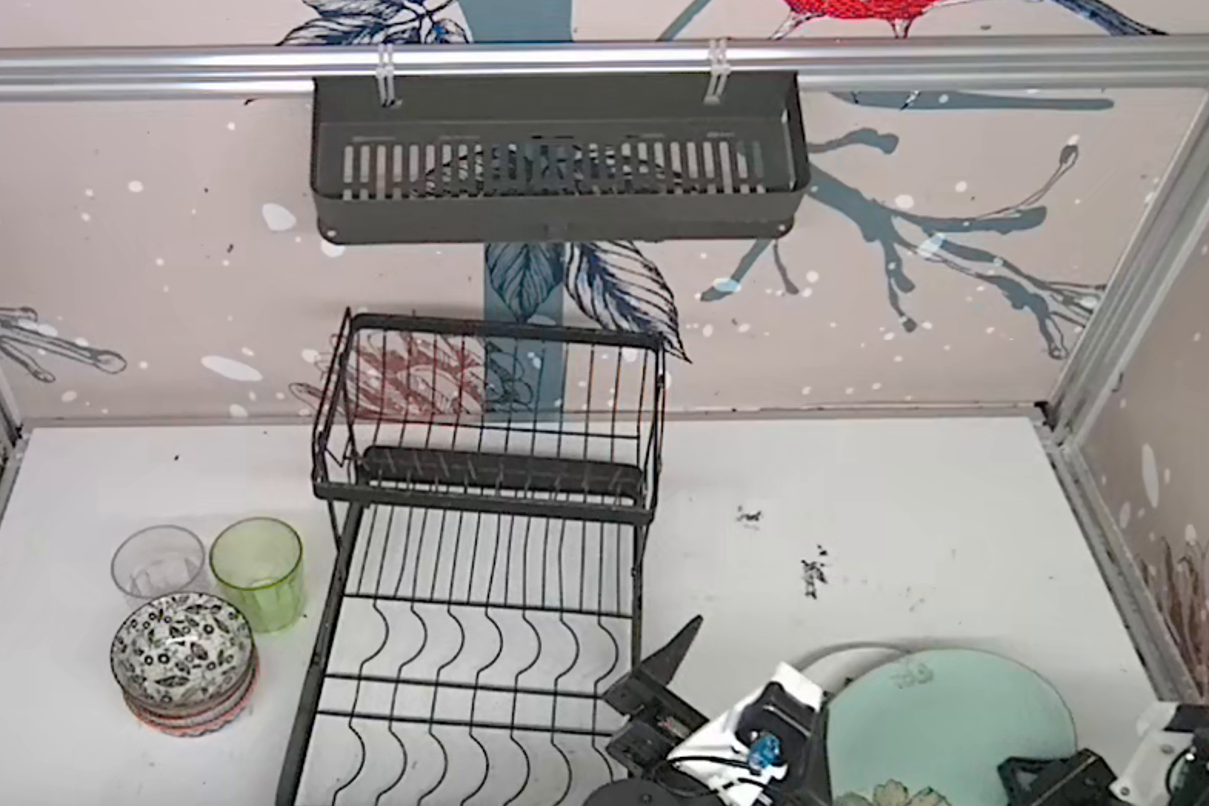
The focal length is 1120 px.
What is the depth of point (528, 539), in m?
1.099
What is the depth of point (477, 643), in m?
1.027
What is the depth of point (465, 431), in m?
0.959
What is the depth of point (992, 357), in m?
1.218
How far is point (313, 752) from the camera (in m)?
0.966
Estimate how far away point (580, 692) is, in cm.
99.2
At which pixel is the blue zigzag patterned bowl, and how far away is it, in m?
(220, 726), 0.950 m
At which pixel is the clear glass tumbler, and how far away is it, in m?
(174, 560), 1.057 m
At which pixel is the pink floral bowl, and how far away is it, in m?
(194, 649), 0.991 m
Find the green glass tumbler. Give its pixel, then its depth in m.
(254, 557), 1.023 m
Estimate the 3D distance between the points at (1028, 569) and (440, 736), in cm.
60.7
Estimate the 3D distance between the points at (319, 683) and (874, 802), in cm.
46.9
